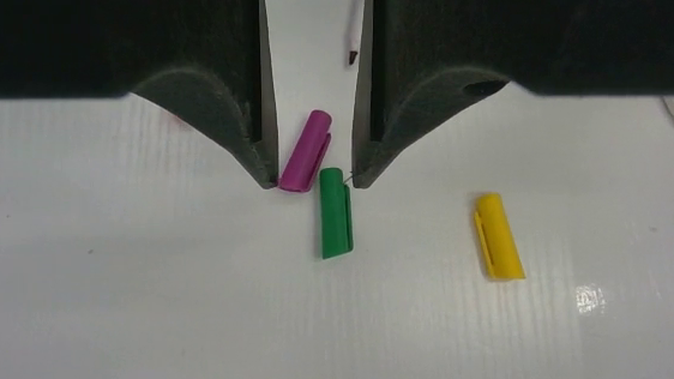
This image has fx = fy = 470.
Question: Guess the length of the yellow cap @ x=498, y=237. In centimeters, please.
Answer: 4.0 cm.

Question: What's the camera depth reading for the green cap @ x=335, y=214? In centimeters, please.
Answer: 21.2 cm.

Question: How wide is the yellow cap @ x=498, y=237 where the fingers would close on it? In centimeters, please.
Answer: 1.5 cm.

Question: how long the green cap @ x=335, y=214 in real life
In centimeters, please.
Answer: 4.1 cm.

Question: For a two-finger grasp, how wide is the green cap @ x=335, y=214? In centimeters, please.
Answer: 1.4 cm.

